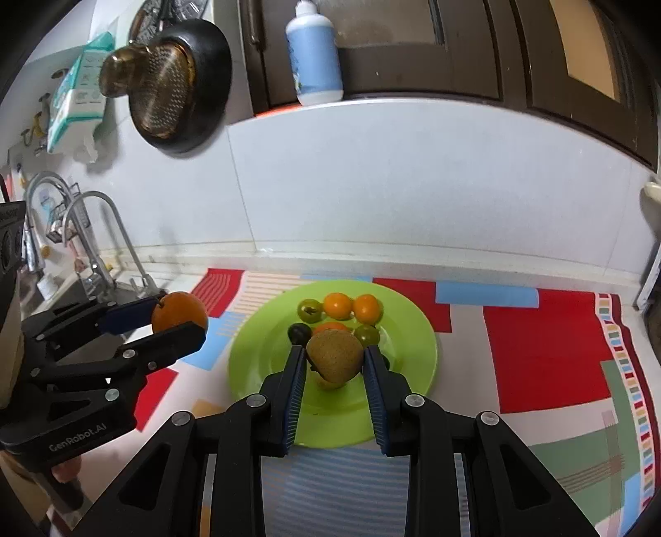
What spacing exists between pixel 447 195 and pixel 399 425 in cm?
27.5

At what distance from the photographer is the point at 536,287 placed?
0.906ft

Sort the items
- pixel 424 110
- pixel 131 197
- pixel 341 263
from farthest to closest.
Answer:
pixel 131 197 > pixel 341 263 > pixel 424 110

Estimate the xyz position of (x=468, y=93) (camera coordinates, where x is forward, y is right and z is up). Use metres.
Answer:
(0.229, 0.177, 0.251)

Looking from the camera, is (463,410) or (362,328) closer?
(463,410)

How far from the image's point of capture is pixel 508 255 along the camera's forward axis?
0.285m

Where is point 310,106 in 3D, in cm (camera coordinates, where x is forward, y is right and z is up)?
(24.7, -2.9, 20.9)

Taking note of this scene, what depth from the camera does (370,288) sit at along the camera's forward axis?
323 mm

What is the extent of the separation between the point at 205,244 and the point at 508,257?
493 millimetres

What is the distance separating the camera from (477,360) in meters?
0.234

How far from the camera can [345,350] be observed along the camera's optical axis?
108mm

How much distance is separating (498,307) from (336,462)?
0.874ft

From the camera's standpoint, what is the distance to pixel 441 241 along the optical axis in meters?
0.307

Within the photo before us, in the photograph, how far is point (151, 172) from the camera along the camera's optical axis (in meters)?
0.350

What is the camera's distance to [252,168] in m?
0.310

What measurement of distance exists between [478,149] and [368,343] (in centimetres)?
24.7

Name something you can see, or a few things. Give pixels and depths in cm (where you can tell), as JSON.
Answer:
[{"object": "patchwork mat", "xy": [545, 351], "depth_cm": 21.6}, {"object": "hanging pan", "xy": [182, 82]}, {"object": "kiwi", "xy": [334, 355], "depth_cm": 10.7}, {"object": "soap bottle", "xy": [314, 53]}]

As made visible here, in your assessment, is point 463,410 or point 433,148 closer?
point 463,410
